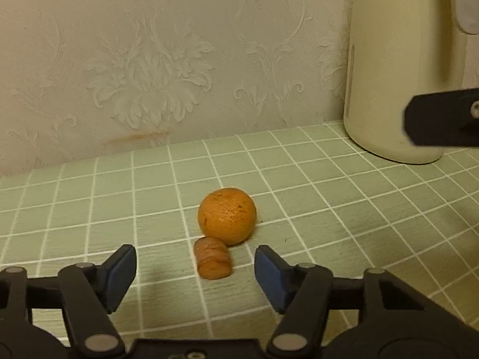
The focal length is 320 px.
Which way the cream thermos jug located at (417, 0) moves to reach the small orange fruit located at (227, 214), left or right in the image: left.
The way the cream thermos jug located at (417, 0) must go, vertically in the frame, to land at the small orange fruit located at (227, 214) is down.
